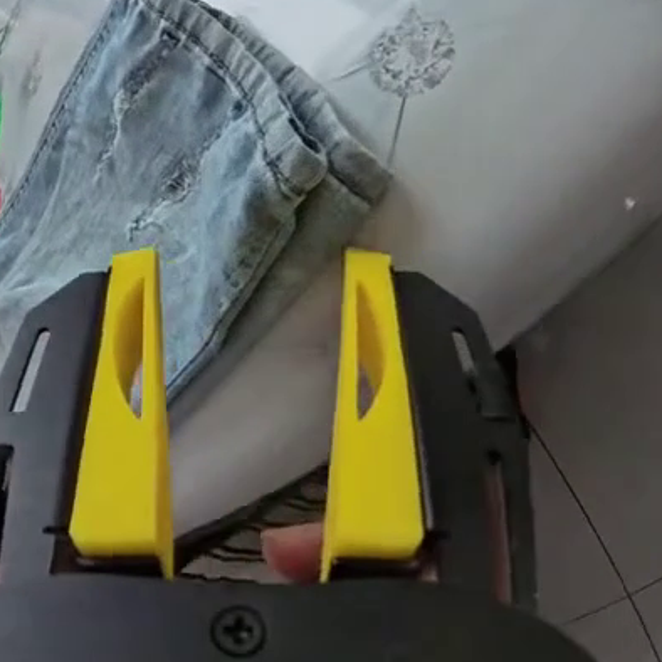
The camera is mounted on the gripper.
* **measured depth of pixel (125,639) (cm):** 4.5
* **pixel (340,130) depth estimate (cm):** 15.9
* **pixel (7,615) depth (cm):** 4.3
* **pixel (498,115) depth from viewpoint (cm):** 15.1
* **range pixel (125,639) to pixel (541,167) (cm):** 16.5
